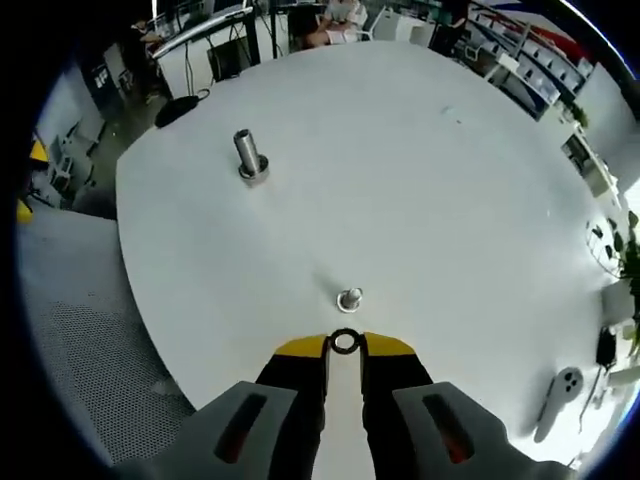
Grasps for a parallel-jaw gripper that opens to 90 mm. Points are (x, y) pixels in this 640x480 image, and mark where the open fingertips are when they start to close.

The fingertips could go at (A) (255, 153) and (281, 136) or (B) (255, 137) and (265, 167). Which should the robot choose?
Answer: B

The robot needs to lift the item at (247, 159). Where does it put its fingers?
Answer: [[229, 167], [268, 145]]

